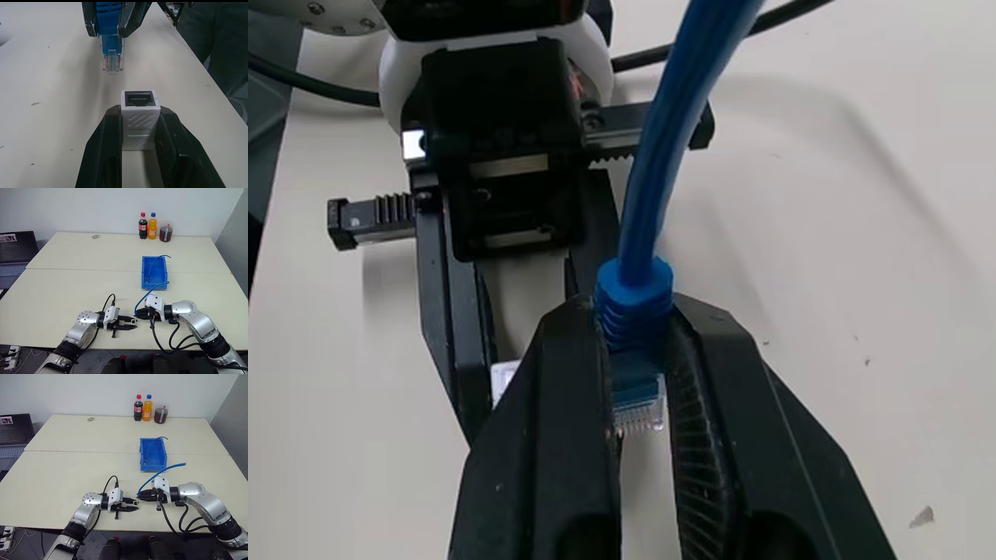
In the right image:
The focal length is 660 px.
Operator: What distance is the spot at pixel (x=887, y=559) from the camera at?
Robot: 6 cm
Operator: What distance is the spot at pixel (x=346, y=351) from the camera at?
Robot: 18 cm
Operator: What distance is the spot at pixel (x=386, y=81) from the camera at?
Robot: 17 cm
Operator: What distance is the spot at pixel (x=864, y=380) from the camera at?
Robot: 18 cm
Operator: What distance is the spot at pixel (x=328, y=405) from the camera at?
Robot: 17 cm
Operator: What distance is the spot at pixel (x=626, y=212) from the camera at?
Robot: 8 cm
